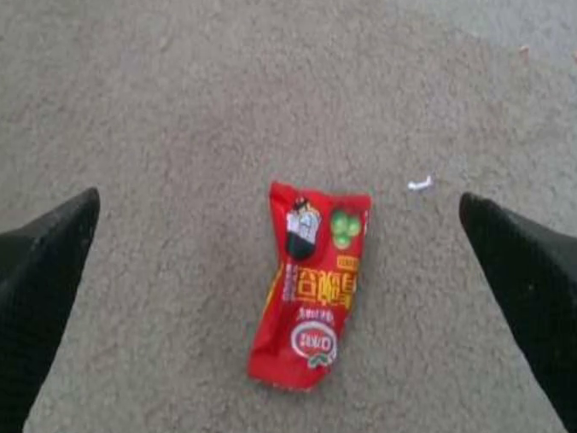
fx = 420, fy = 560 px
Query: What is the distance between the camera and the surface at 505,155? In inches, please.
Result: 9 in
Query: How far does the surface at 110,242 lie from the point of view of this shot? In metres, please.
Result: 0.20 m
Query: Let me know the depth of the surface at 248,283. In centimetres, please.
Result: 20 cm
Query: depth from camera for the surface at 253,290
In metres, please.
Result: 0.20 m
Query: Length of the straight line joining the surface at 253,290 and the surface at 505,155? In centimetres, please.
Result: 15 cm
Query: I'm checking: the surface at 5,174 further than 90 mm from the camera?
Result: yes
